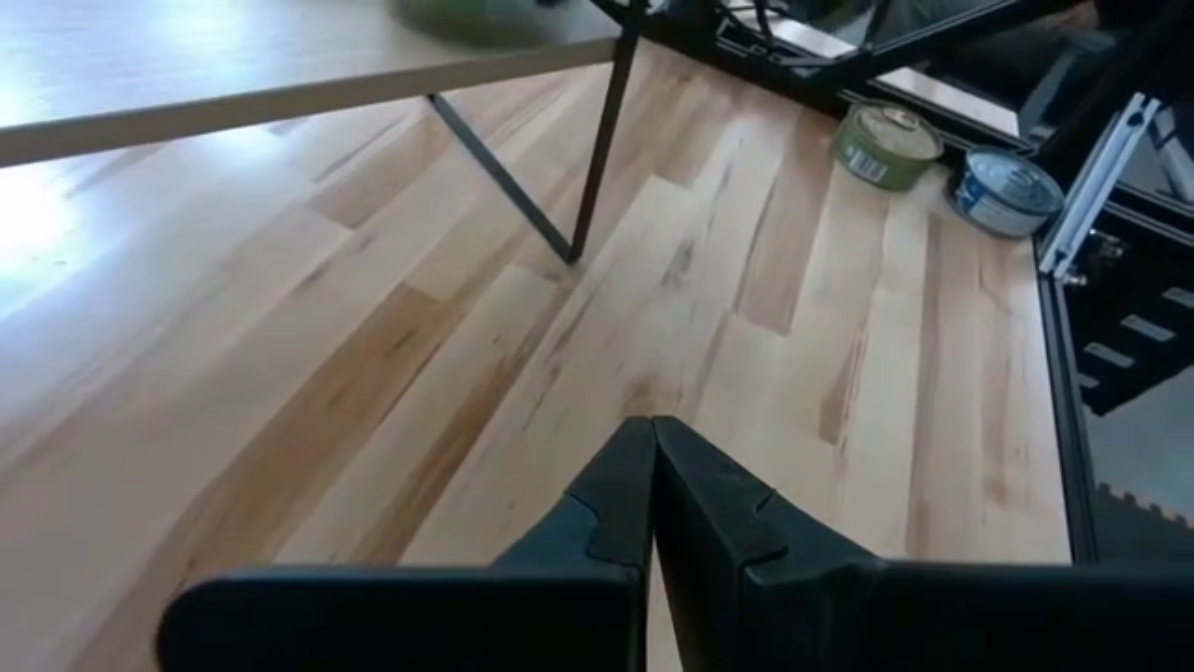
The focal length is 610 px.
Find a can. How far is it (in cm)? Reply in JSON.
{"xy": [888, 146], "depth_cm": 50.6}
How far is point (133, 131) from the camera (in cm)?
18.0
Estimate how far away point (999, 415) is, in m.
0.38
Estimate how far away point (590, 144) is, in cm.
46.7
